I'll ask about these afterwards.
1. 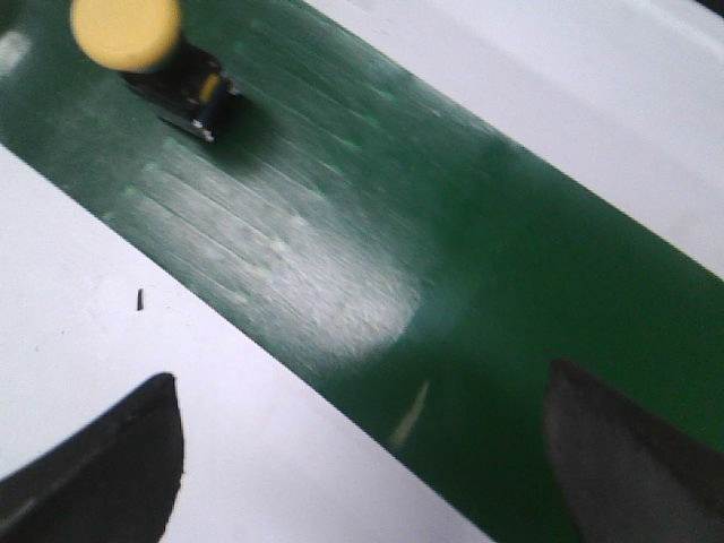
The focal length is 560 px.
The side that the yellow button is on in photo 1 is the left.
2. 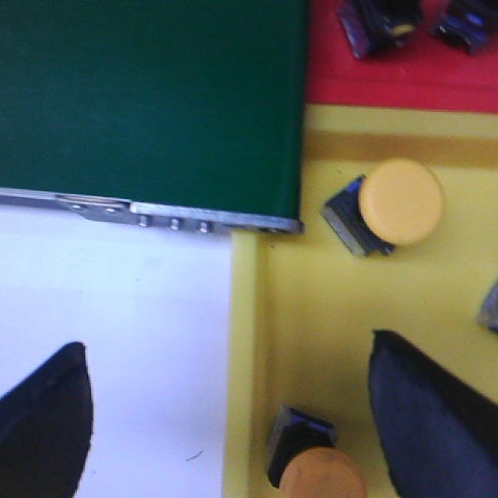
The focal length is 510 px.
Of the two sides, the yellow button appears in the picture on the right.
